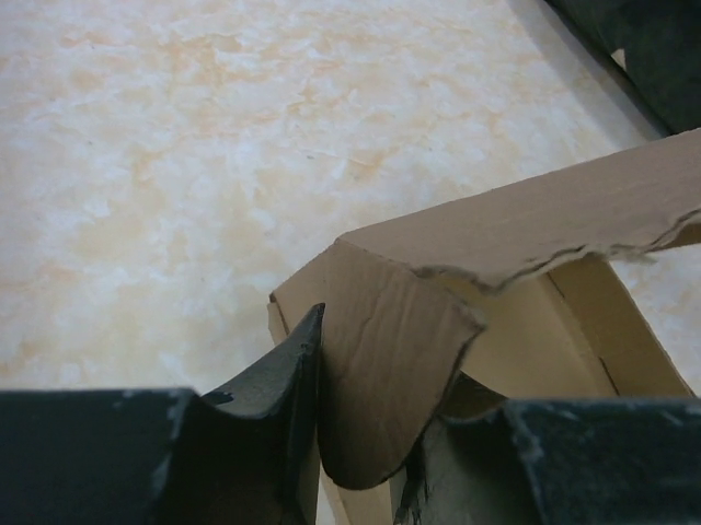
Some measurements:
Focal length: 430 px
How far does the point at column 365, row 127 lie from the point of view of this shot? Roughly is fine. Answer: The camera is 42 centimeters from the point at column 365, row 127.
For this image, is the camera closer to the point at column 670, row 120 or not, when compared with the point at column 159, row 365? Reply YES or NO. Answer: NO
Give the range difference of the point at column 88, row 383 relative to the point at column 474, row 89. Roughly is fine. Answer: Just about -19 centimeters.
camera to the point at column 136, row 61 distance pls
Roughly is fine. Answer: About 40 centimeters.
